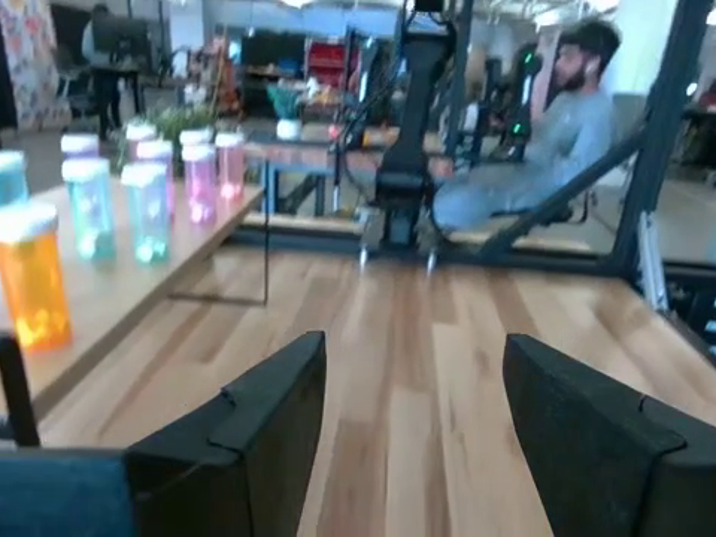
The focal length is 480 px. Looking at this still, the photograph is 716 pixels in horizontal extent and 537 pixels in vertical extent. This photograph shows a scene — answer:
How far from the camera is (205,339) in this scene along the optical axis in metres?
0.529

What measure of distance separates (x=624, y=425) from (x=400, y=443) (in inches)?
13.92

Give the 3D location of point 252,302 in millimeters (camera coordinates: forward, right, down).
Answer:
(619, -132, 43)

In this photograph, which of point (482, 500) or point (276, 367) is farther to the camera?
point (482, 500)

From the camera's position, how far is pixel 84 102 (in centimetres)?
415.1

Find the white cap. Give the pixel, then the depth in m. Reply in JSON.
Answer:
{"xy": [18, 224], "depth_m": 0.206}

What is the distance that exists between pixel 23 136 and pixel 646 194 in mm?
5304

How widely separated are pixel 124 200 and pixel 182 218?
82 mm

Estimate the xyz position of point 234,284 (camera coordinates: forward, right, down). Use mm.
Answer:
(665, -166, 22)

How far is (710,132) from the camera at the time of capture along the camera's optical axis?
3715mm

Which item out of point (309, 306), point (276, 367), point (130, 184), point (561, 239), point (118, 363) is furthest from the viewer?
point (561, 239)

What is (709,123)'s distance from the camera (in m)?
3.697

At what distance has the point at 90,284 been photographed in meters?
0.299

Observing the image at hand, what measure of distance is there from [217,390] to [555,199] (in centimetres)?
55.8

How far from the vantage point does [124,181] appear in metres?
0.311

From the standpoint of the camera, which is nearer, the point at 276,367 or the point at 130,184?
the point at 276,367

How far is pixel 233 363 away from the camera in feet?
1.604

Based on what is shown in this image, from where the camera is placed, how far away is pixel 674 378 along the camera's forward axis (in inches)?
19.71
